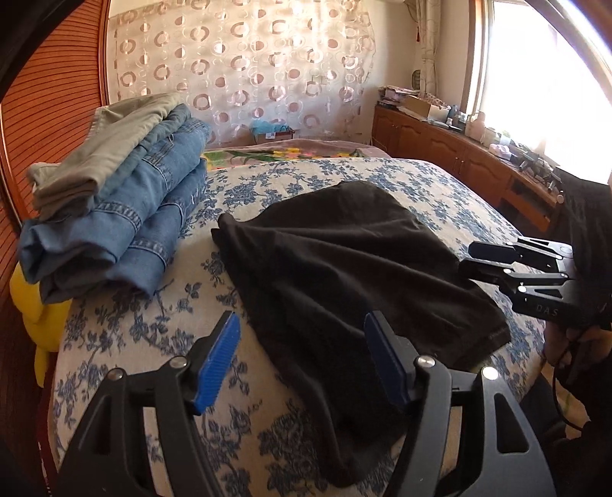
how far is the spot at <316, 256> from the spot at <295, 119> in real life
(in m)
2.021
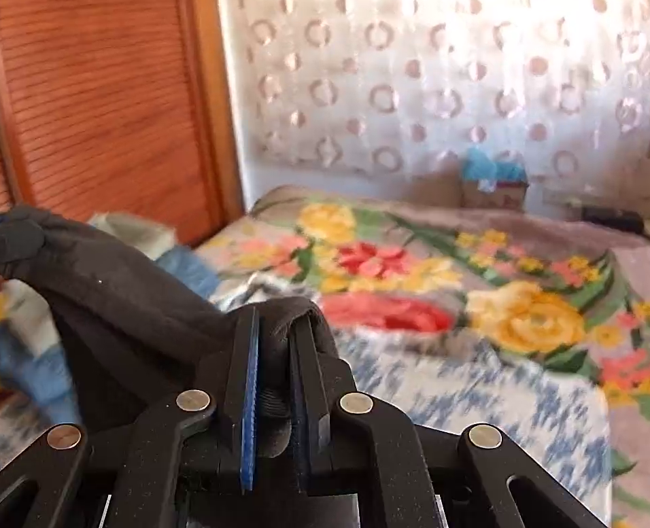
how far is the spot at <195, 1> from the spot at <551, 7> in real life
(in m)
1.513
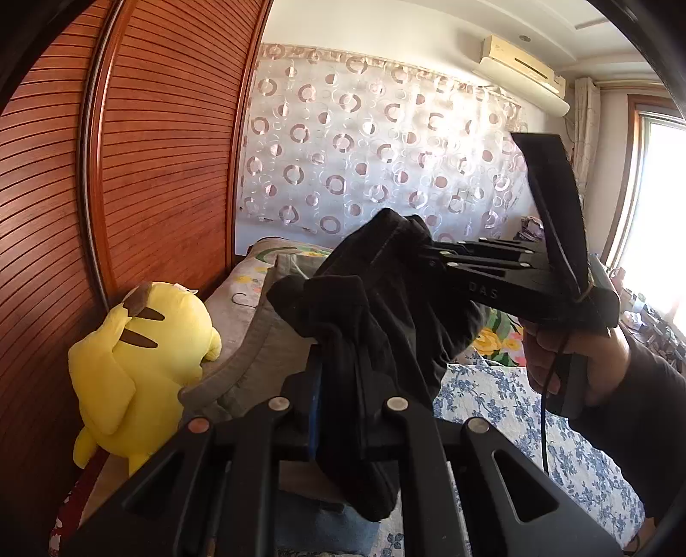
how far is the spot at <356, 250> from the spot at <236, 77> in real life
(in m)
0.967
